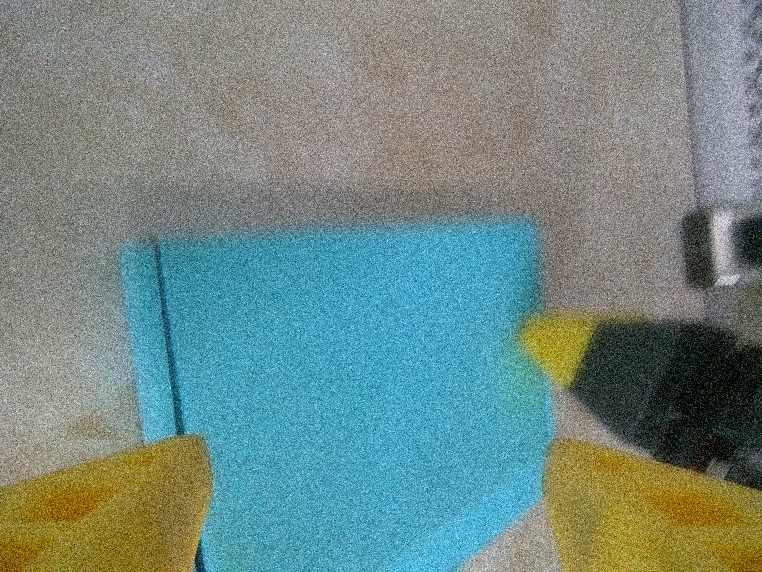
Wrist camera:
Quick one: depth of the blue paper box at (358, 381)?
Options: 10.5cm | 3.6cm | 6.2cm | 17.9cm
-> 17.9cm
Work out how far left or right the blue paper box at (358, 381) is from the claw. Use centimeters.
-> left: 0.7cm
